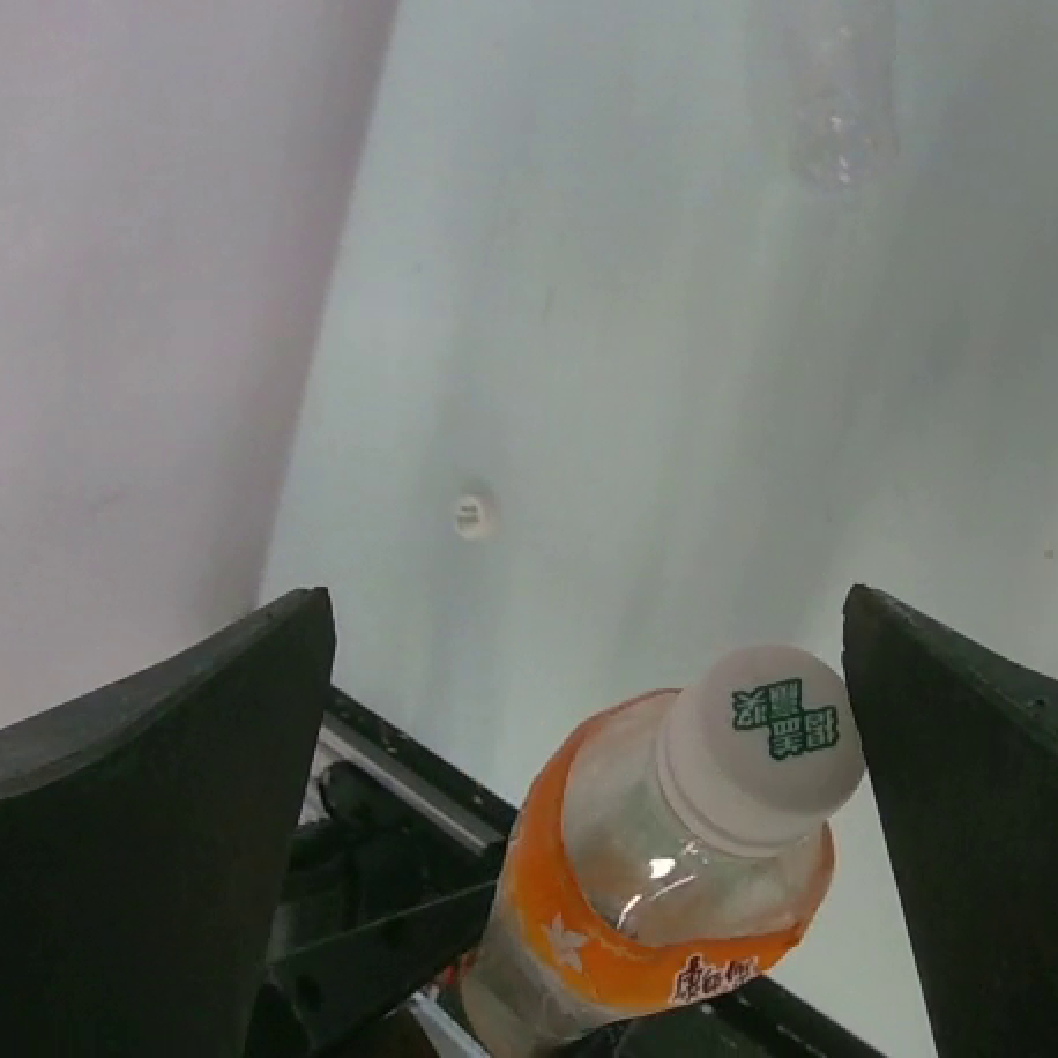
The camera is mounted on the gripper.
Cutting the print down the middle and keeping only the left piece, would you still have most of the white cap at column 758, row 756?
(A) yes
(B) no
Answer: (B) no
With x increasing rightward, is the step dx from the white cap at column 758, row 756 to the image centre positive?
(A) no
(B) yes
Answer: (A) no
